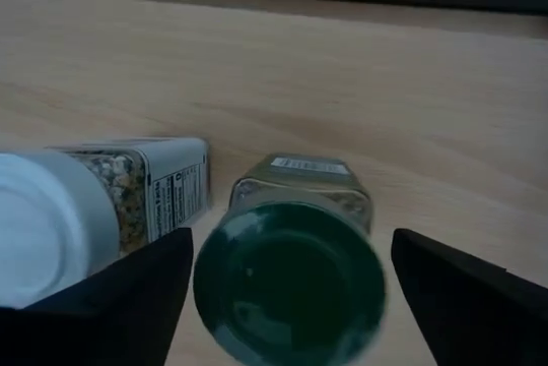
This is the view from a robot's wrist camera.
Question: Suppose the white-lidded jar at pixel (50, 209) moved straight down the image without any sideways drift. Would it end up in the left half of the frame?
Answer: yes

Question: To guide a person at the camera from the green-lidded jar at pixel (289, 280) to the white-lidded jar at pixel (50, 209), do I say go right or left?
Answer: left

